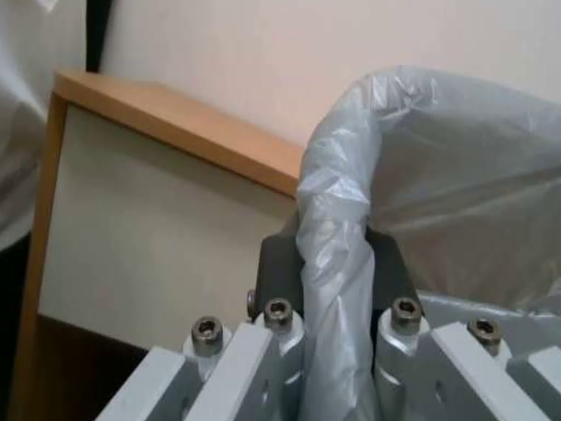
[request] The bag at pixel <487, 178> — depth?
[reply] 14.8cm
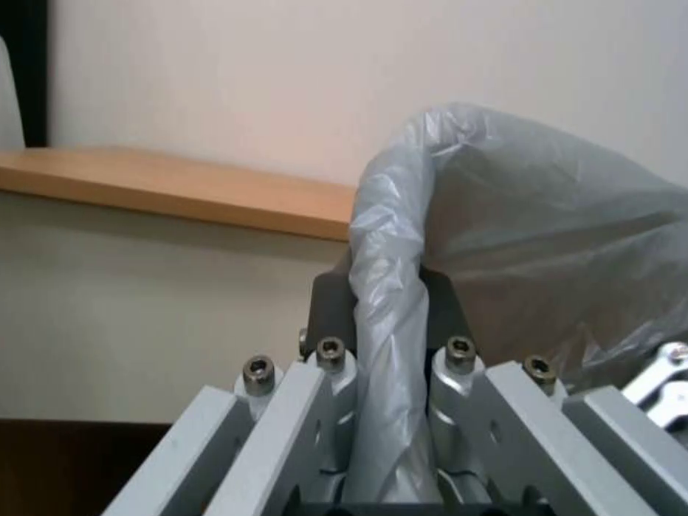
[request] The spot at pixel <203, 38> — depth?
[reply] 56.5cm
